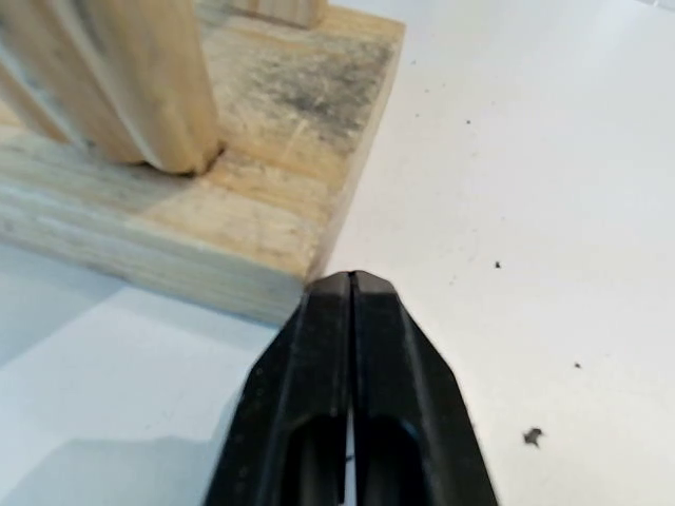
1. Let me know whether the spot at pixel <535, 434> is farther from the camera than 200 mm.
no
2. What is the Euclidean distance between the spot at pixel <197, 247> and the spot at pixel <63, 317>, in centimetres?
5.1
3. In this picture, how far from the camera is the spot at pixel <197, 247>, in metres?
0.077
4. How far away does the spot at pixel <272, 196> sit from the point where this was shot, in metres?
0.086
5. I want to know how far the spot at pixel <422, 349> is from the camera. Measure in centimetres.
6.5
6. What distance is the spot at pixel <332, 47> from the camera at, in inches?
5.3
